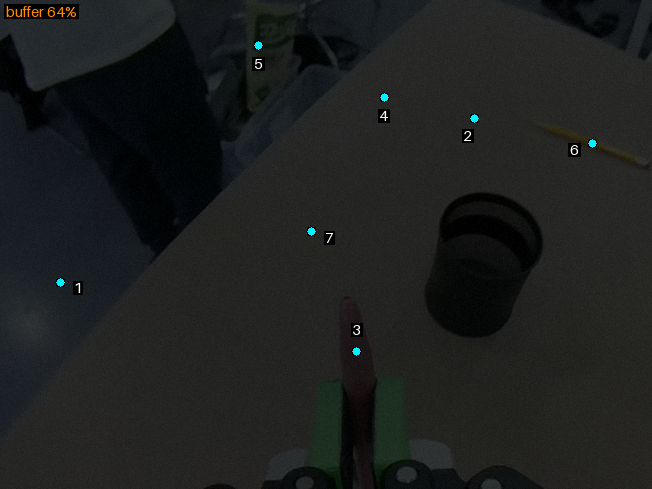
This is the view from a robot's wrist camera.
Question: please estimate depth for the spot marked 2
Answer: about 61 cm

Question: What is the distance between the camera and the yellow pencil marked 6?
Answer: about 58 cm

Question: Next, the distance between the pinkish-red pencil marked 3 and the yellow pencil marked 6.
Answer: about 56 cm

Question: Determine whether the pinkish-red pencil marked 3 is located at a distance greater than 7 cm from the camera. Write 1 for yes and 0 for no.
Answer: 1

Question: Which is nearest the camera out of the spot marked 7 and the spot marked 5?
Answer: the spot marked 7

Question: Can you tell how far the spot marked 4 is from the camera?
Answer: about 64 cm

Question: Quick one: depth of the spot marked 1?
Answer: about 165 cm

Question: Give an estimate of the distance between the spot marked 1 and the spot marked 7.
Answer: about 144 cm

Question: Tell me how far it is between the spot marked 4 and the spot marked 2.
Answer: about 11 cm

